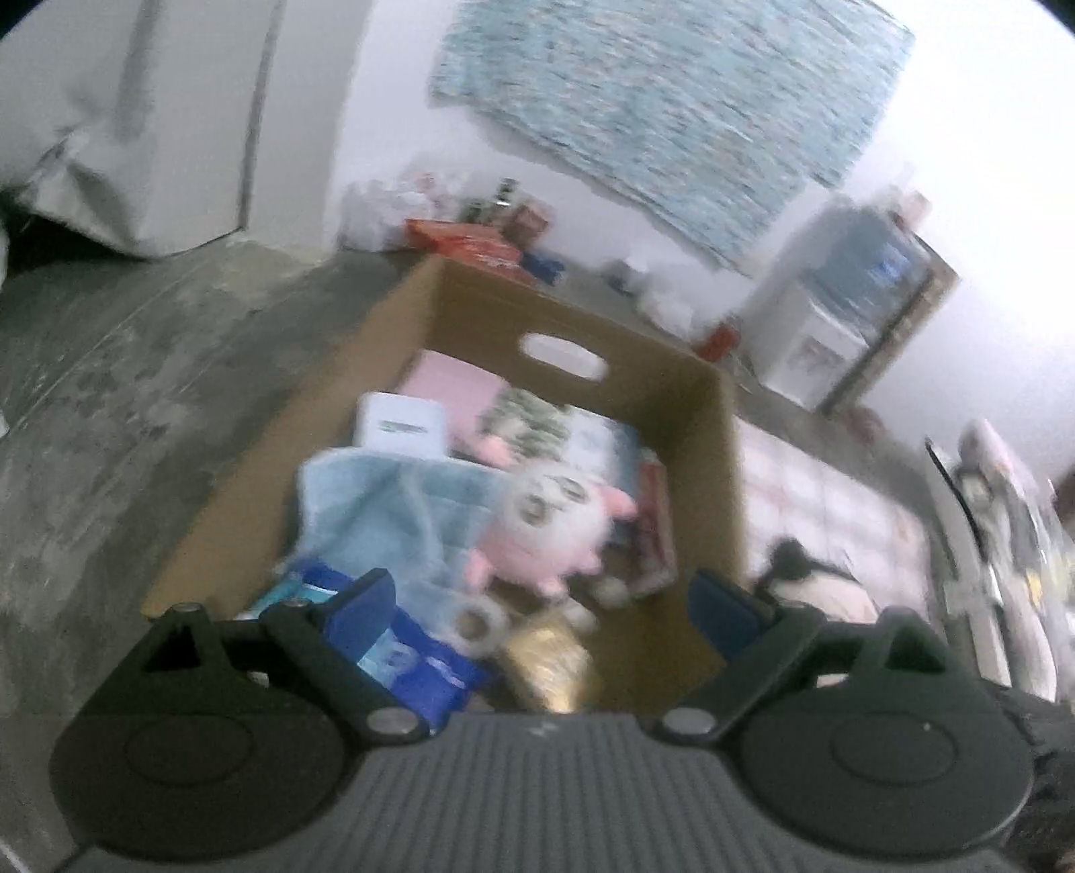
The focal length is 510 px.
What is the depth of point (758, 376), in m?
1.637
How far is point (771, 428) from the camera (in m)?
1.478
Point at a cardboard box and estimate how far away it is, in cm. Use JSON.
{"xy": [722, 483], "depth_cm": 35.0}
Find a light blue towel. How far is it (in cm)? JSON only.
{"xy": [396, 510], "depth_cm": 30.3}
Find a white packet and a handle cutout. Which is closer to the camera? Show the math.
White packet: at (400, 426), depth ≈ 33.6 cm
Handle cutout: at (564, 356), depth ≈ 45.6 cm
Compare the depths: 33.6 < 45.6
Closer to the camera: white packet
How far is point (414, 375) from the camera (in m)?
0.425
